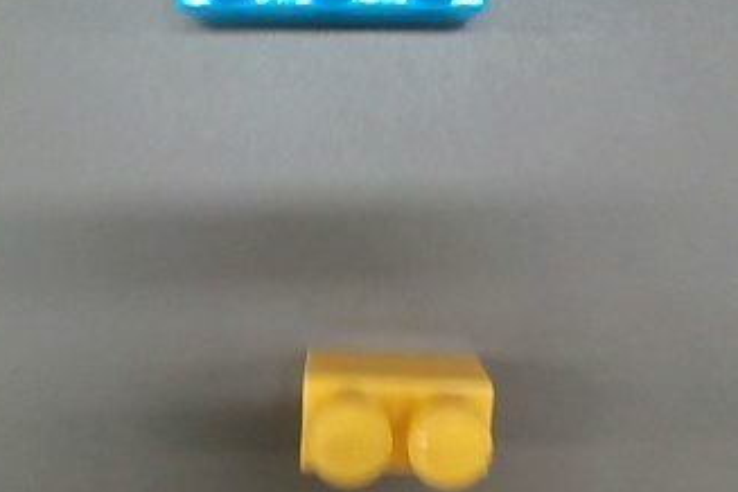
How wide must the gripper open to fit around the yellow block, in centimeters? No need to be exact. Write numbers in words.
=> four centimetres
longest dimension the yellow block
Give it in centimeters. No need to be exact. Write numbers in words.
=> six centimetres
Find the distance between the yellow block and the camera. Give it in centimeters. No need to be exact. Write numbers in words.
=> twenty-eight centimetres
